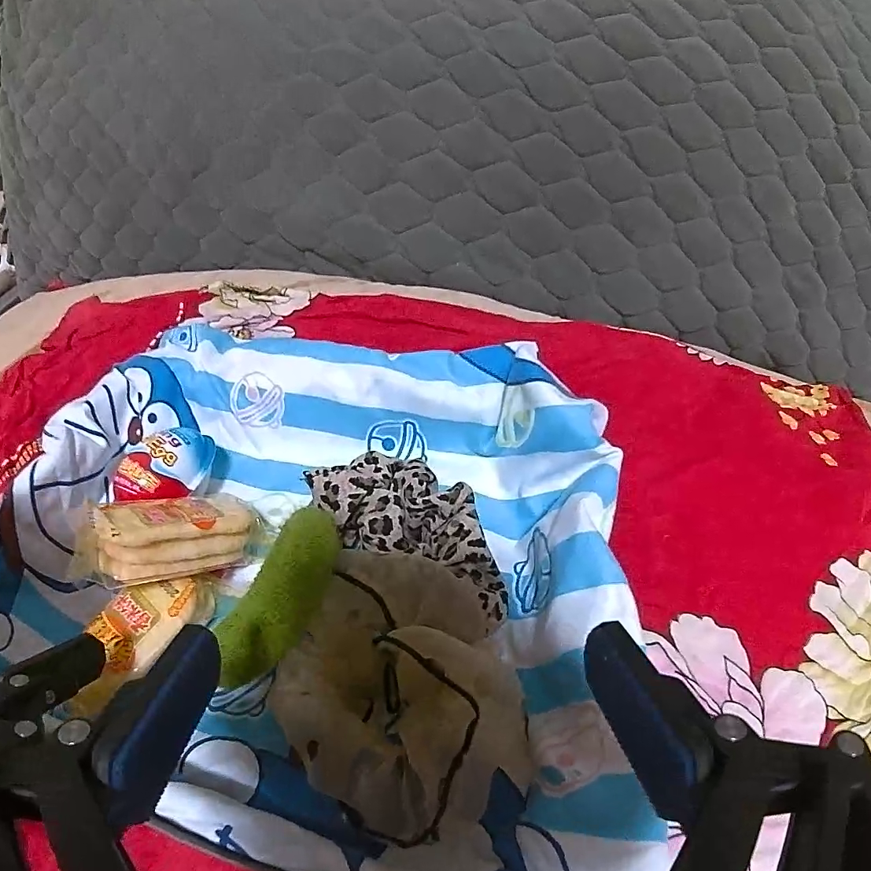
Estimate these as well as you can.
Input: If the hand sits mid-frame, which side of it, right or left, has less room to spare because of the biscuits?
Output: left
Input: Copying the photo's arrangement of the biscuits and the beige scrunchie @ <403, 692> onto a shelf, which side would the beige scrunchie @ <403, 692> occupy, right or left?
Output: right
